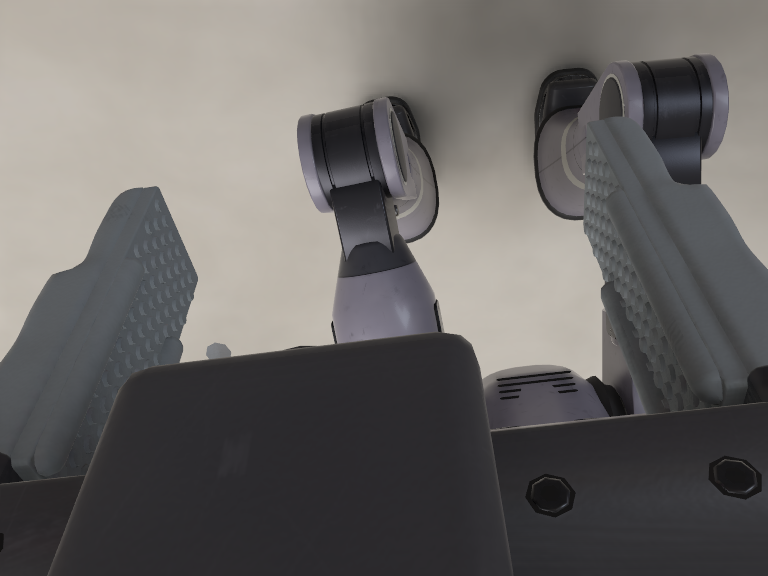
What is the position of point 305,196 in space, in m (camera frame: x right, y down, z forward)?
(-0.141, -0.165, 1.216)

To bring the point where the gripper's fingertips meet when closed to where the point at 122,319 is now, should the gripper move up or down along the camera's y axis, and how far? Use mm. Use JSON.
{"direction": "down", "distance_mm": 25}

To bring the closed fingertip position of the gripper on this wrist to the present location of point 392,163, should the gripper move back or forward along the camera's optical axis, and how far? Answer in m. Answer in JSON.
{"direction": "forward", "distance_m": 0.537}

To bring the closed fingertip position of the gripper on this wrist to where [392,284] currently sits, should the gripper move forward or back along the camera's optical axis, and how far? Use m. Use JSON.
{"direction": "forward", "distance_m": 0.551}

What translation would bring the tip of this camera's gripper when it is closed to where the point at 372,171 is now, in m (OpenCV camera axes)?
(-0.010, -0.102, 0.546)

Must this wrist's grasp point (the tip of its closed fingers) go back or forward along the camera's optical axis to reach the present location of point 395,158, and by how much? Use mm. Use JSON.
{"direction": "forward", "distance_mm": 537}

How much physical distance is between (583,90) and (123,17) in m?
0.71

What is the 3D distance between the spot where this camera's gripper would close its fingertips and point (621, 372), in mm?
646

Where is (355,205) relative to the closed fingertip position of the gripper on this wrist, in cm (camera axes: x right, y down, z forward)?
(-2.8, -6.8, 55.8)

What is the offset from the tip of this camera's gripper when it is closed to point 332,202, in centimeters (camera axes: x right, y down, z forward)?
(-5.3, -7.2, 56.1)

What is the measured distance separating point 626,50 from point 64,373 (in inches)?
43.40

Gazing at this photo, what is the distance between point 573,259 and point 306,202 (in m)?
0.53

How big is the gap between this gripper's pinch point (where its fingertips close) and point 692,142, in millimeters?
623

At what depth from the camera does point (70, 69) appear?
3.482 feet

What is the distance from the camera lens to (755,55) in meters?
1.06

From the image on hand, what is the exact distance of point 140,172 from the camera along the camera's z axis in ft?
3.88

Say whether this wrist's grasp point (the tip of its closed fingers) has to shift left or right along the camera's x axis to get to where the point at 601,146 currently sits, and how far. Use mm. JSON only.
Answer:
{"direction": "right", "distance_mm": 45}

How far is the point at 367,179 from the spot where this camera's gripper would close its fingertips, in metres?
0.56

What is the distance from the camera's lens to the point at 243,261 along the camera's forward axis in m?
1.31

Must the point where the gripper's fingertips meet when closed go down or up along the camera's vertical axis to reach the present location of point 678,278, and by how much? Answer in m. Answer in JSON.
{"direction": "down", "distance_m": 0.018}
